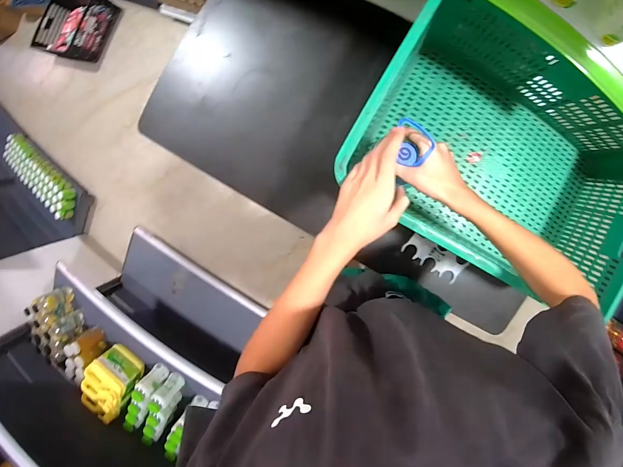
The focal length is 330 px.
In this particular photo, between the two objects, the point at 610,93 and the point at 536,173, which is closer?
the point at 610,93

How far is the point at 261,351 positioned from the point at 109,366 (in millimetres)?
791

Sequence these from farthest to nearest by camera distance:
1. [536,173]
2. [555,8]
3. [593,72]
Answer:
[536,173] → [593,72] → [555,8]

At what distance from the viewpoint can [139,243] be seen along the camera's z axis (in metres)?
1.505

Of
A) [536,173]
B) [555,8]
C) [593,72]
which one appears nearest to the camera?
[555,8]

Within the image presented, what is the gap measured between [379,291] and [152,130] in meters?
0.734

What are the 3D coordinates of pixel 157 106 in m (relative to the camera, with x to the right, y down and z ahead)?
(-0.446, -0.352, 0.810)

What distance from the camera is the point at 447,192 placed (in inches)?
17.28

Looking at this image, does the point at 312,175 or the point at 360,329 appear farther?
the point at 312,175

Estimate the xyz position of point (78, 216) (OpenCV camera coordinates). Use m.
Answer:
(-1.403, -0.090, 1.607)

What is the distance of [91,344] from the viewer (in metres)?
0.935

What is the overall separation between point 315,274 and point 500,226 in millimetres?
260

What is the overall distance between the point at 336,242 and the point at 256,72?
0.568 m

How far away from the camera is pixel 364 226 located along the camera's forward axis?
0.412m

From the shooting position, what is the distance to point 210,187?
55.84 inches

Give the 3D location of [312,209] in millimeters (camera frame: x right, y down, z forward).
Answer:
(1, -60, 814)

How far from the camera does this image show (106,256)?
165.9 centimetres

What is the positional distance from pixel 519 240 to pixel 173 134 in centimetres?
83.3

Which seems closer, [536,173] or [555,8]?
[555,8]

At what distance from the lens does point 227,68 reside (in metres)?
0.763

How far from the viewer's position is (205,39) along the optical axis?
2.478 feet

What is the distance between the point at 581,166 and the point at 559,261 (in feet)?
1.748

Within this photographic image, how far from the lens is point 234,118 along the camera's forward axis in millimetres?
777
